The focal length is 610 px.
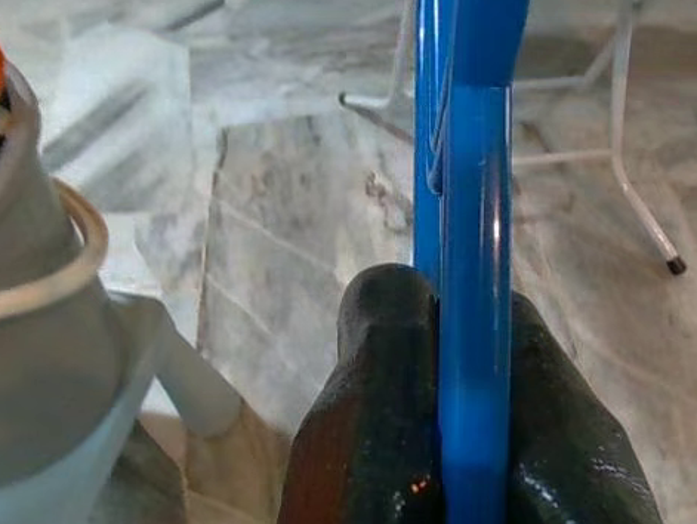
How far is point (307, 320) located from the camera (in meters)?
0.991

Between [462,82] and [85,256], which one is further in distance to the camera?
[85,256]

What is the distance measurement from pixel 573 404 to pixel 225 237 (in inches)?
42.65

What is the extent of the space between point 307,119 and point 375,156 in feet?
0.625

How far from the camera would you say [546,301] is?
0.987m

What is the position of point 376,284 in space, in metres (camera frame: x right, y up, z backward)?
(0.004, -0.003, -0.083)

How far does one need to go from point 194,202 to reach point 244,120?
252mm

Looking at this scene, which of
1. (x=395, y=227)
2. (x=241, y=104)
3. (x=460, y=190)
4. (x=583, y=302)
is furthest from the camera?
(x=241, y=104)

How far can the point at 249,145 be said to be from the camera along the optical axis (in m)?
1.269

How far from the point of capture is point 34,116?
17.15 inches

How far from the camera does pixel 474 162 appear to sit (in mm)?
60

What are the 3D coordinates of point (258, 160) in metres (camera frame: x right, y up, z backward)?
(-0.182, 0.207, -1.239)

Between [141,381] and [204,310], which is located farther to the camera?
[204,310]

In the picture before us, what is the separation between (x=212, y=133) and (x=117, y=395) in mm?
806

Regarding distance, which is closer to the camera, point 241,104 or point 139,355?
point 139,355

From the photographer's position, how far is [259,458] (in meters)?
0.859

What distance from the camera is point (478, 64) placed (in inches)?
2.40

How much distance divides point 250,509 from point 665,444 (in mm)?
601

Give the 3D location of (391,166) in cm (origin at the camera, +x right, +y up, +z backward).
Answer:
(8.8, 19.3, -120.9)

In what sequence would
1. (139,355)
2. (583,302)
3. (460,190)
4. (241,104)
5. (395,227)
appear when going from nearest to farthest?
(460,190) → (139,355) → (583,302) → (395,227) → (241,104)

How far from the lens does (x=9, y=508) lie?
1.747 feet

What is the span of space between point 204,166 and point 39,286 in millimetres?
866

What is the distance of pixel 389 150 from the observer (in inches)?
48.83
